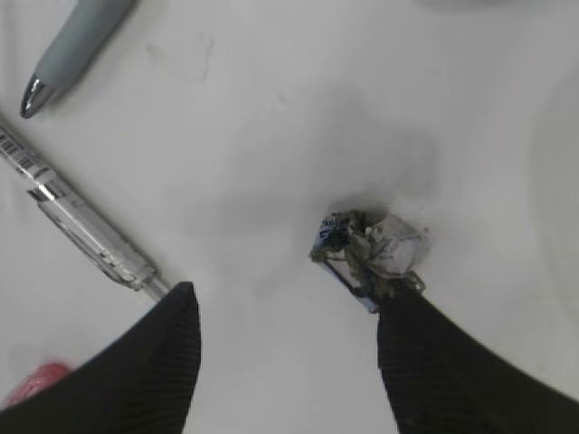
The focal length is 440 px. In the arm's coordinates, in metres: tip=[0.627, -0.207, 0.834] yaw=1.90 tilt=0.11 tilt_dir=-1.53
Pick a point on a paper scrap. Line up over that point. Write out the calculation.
Paper scrap: at (370, 254)
Where the gripper would land: (296, 223)
Offset right in the image ≈ 0.024 m
Offset up in the image ≈ 0.000 m
Image right, in the arm's axes = (cos(yaw), sin(yaw)) = (cos(1.90), sin(1.90)) = (-0.323, 0.946)
Image up, in the arm's axes = (-sin(yaw), cos(yaw)) = (-0.946, -0.323)
Move = offset right × image right + offset up × image up = 0.024 × (-0.323, 0.946) + 0.000 × (-0.946, -0.323) = (-0.008, 0.023) m
Goal = tip + move = (0.627, -0.207) + (-0.008, 0.023) = (0.619, -0.184) m
Length of the move = √((-0.008)² + 0.023²) = 0.024 m
Already lined up (within 0.02 m)? 0.024 ≥ 0.02, so no
